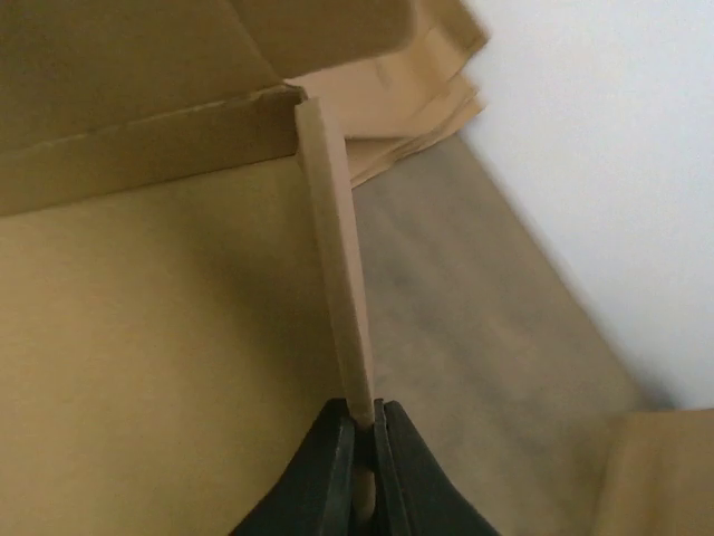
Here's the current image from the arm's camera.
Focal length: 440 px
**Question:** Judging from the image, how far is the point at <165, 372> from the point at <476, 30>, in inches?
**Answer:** The distance is about 19.8 inches.

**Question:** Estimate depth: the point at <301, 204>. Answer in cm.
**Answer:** The depth is 10.4 centimetres.

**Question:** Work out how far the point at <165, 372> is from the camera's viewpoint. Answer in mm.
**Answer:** That's 116 millimetres.

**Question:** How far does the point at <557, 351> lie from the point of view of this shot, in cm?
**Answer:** I'd say 47.7 centimetres.

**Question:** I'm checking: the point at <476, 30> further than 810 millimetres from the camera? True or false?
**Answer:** false

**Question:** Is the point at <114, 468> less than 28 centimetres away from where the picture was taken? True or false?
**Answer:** true

